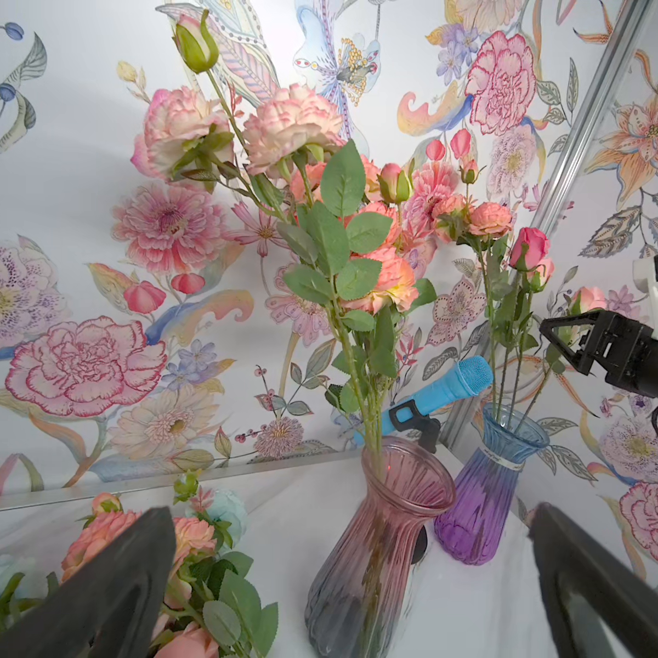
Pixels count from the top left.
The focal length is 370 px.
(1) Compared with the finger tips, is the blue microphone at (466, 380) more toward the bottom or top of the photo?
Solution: top
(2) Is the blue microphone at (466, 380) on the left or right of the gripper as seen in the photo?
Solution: right
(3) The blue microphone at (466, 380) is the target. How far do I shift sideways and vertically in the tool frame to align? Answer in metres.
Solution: 0.149 metres right, then 0.198 metres down
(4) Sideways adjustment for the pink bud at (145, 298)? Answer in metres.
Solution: 0.257 metres left
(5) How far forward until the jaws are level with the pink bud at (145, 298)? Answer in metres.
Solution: 0.357 metres
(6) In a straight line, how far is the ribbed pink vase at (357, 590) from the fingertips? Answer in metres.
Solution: 0.340 metres
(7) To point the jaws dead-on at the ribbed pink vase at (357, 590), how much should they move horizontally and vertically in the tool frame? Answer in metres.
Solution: 0.003 metres right, then 0.304 metres down
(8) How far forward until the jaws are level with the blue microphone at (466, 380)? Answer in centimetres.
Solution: 34.1 centimetres
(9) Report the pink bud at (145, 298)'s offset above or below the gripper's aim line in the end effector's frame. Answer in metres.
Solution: 0.094 metres down
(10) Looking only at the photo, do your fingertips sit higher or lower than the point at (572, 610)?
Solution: higher
